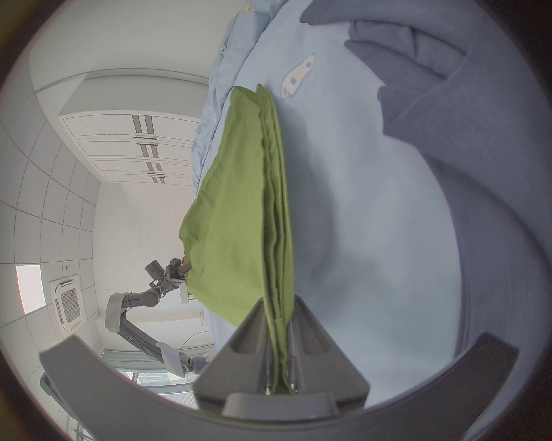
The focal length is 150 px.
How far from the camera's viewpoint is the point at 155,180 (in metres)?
1.92

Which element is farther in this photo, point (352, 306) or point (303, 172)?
point (303, 172)

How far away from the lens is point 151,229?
7.872 ft

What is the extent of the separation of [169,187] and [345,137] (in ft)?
9.69

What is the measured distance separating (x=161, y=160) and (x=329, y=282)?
2111 mm

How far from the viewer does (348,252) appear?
66mm

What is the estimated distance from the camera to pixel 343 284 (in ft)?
0.22

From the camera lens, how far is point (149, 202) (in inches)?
86.68

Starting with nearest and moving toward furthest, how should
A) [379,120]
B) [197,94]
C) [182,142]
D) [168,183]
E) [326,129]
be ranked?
[379,120]
[326,129]
[197,94]
[182,142]
[168,183]

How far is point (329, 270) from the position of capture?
0.07m

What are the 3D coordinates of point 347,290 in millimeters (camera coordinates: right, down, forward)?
(35, 34, 65)

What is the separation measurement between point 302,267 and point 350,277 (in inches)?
1.31

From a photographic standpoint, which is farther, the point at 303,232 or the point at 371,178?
the point at 303,232

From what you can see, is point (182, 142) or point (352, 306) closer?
point (352, 306)

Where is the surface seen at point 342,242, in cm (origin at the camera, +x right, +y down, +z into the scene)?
(3.3, 1.1, 6.9)

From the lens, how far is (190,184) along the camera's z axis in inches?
87.76

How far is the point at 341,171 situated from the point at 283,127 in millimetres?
73

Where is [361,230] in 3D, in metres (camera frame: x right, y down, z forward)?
(0.038, 0.004, 0.061)

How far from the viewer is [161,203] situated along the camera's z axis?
2.33 m

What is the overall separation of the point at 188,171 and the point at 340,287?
2.27m

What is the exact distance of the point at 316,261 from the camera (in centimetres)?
8.3

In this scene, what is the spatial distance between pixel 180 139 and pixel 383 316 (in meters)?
1.72

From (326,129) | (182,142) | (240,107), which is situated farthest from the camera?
(182,142)
